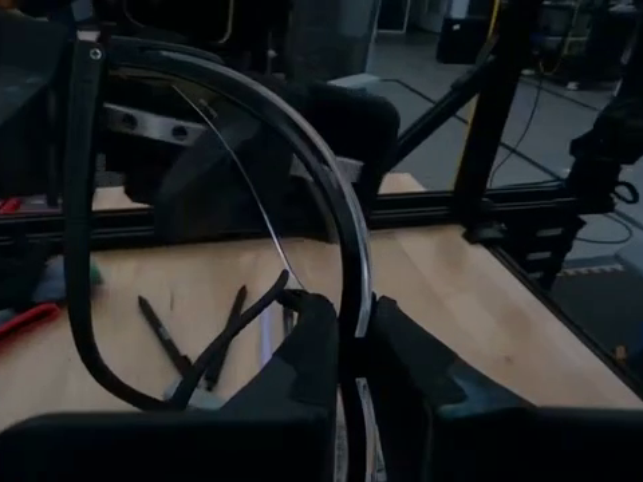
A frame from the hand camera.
distance camera to the surface at (382, 113): 17.5 centimetres.
the surface at (220, 293) depth: 49.0 centimetres.
distant one of the surface at (383, 339), the surface at (164, 313): The surface at (164, 313).
the surface at (208, 255)/the surface at (422, 157) closer to camera: The surface at (208, 255).
the surface at (540, 374) z distance from camera: 42.6 centimetres.
the surface at (208, 255) to the surface at (164, 313) straight line: 11.7 centimetres.
